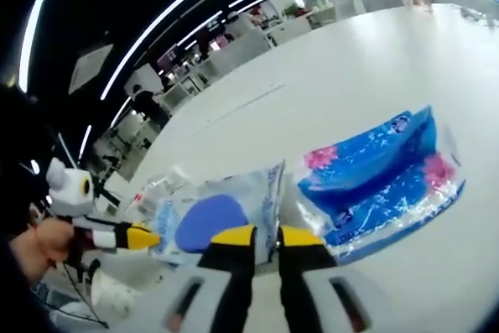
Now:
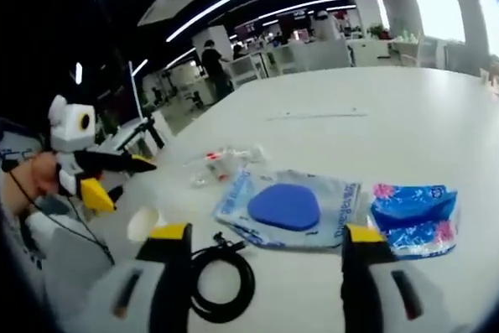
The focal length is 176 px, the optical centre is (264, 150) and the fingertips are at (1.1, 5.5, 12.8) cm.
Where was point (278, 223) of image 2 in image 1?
[203, 247]
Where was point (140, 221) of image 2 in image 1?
[96, 286]
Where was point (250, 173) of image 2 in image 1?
[172, 200]
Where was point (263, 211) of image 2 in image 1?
[189, 238]
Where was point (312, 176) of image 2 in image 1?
[229, 178]
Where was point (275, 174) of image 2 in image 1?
[196, 192]
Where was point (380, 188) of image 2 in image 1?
[316, 155]
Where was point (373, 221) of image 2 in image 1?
[311, 206]
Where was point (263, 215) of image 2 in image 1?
[189, 242]
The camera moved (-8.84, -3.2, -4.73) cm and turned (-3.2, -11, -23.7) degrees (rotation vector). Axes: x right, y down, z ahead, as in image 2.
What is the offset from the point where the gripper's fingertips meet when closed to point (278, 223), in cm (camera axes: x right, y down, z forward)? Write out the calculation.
Same point in image 1: (203, 247)
Lens distortion: too large to triangulate
Estimated depth ≈ 22.6 cm
Right of the camera ≈ 1.8 cm
Down from the camera ≈ 10.1 cm
From the fingertips = (right, down, depth) - fingertips = (1.8, 10.1, 22.6) - (1.1, 5.5, 12.8) = (0.7, 4.6, 9.8) cm
If I closed now, would that point be between the fingertips? no
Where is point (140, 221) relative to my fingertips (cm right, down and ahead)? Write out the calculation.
Same point in image 1: (96, 286)
Lens distortion: too large to triangulate
Estimated depth ≈ 21.2 cm
Right of the camera ≈ -19.9 cm
Down from the camera ≈ 11.5 cm
From the fingertips = (right, down, depth) - fingertips = (-19.9, 11.5, 21.2) - (1.1, 5.5, 12.8) = (-21.0, 6.0, 8.4) cm
If I closed now, would that point be between the fingertips? no
